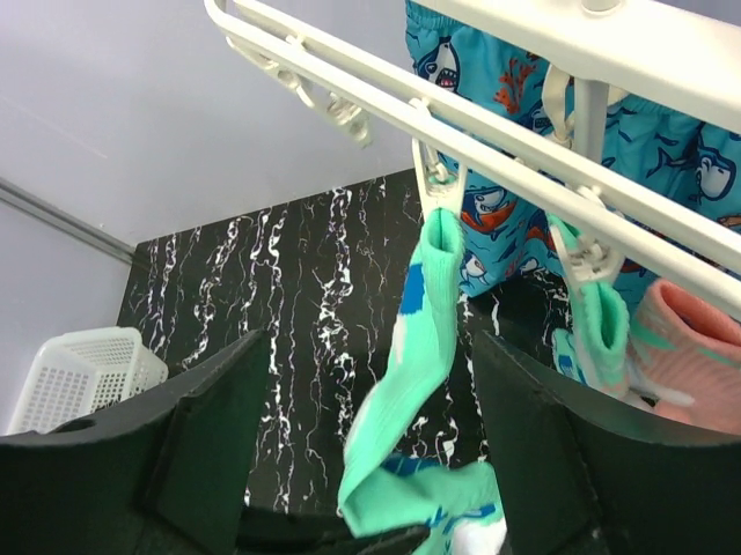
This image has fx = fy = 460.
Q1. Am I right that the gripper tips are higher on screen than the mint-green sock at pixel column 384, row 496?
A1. yes

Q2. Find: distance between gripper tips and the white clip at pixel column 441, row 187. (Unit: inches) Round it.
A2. approximately 3 inches

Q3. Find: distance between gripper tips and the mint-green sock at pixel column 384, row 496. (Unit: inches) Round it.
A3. approximately 6 inches

